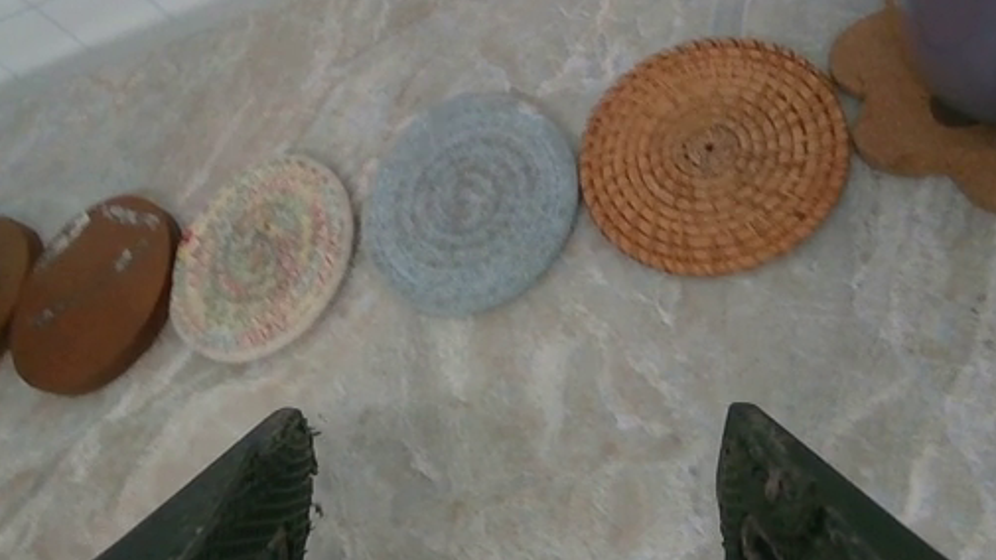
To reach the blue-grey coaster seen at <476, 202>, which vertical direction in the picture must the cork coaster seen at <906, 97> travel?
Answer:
down
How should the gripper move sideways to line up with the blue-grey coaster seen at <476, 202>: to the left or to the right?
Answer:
left
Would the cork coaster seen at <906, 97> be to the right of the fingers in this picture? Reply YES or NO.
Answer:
YES
